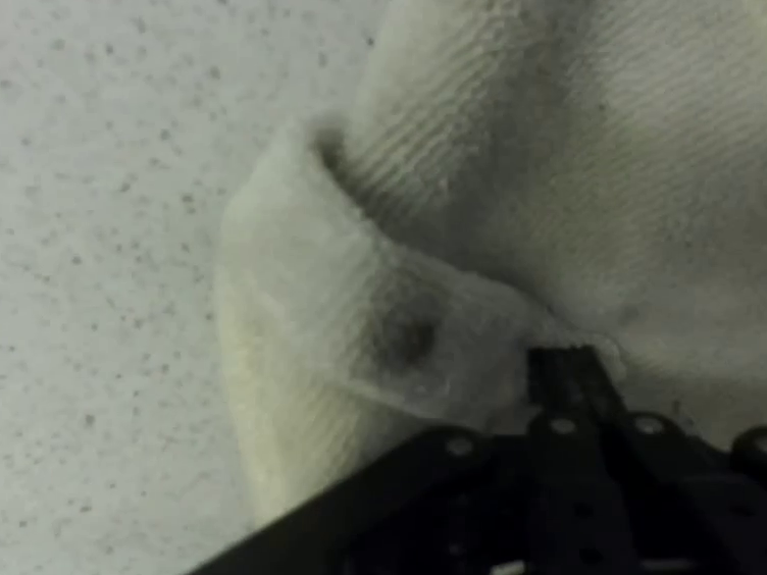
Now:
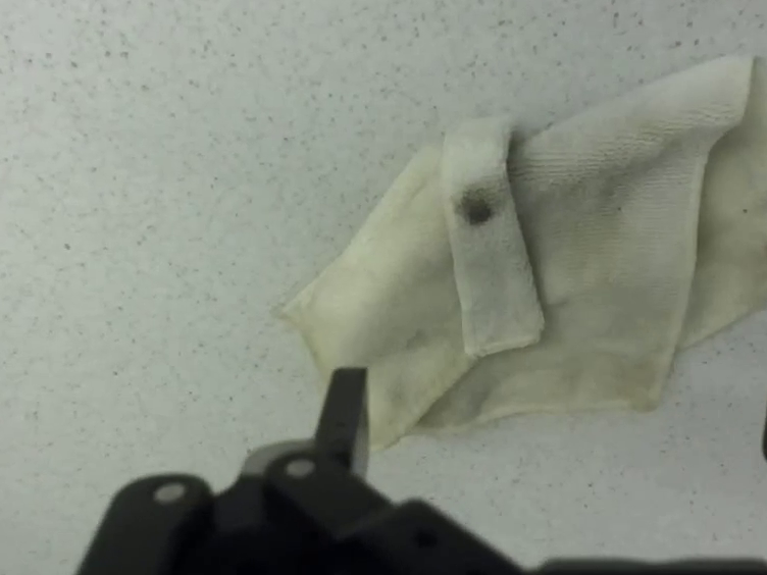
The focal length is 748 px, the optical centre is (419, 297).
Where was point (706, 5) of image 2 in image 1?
out of view
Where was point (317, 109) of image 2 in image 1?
out of view
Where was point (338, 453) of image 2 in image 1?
on the gripper
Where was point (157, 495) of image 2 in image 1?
on the gripper
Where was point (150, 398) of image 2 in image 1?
out of view
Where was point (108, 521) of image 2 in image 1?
on the gripper
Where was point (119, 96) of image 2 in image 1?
out of view
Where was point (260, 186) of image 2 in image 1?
out of view
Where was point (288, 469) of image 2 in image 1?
on the gripper
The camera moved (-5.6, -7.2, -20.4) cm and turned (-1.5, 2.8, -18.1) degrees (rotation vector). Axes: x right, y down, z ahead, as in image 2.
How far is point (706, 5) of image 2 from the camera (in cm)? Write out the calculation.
In image 1: out of view, so can't triangulate
Estimated depth ≈ 26.8 cm
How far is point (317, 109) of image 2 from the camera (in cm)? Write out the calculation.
In image 1: out of view, so can't triangulate
Estimated depth ≈ 29.4 cm
